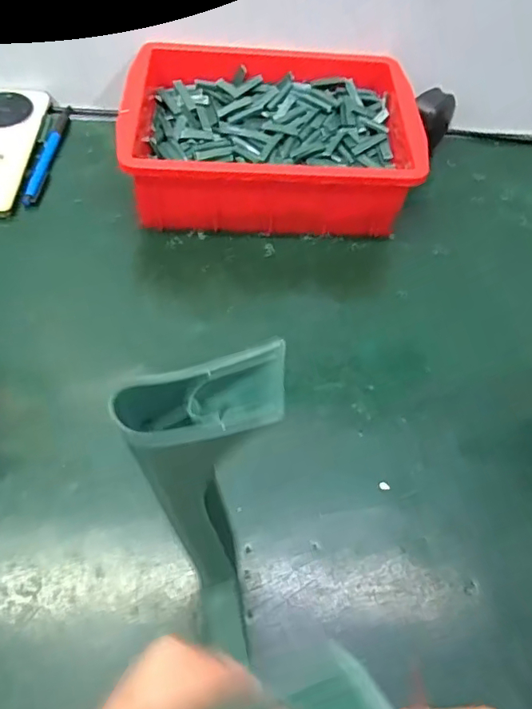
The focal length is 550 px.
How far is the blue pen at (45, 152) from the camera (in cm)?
51.4
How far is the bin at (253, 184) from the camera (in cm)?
49.8
